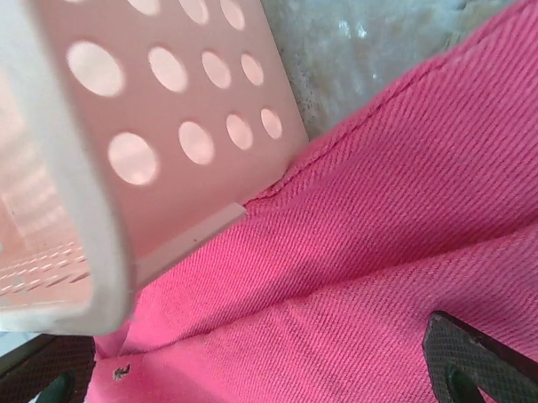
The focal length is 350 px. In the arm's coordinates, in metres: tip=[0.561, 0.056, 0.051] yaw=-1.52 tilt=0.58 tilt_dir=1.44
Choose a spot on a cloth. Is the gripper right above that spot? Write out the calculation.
Cloth: at (369, 219)
Going straight down, the gripper lands at: (316, 270)
Offset right in the picture ~ 0.016 m
Offset up in the picture ~ 0.022 m
Picture right, in the arm's axes = (cos(yaw), sin(yaw)) = (cos(-1.52), sin(-1.52)) = (0.051, -0.999)
Picture up, in the arm's axes = (-sin(yaw), cos(yaw)) = (0.999, 0.051)
Move = offset right * picture right + offset up * picture up = 0.016 * (0.051, -0.999) + 0.022 * (0.999, 0.051) = (0.023, -0.015) m
New position = tip + move = (0.561, 0.056) + (0.023, -0.015) = (0.584, 0.041) m
Length of the move = sqrt(0.023**2 + (-0.015)**2) = 0.027 m
Lined up (within 0.02 m)? 0.027 >= 0.02, so no
